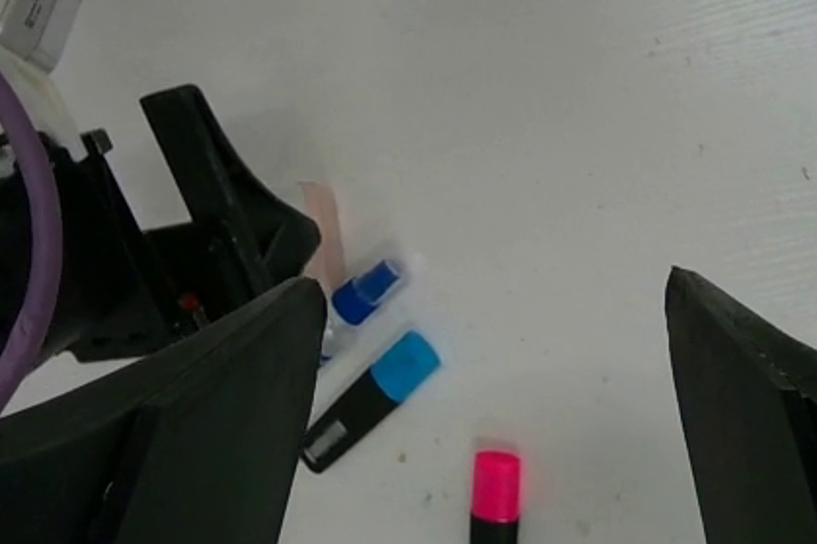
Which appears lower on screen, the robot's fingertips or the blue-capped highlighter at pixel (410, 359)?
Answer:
In the camera image, the blue-capped highlighter at pixel (410, 359) appears lower than the robot's fingertips.
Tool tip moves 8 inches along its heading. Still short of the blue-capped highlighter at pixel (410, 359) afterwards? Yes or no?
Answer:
No.
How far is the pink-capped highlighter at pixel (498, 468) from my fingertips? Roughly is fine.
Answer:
11 inches away.
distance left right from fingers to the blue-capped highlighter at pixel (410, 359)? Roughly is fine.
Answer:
2 inches to the left, more or less.
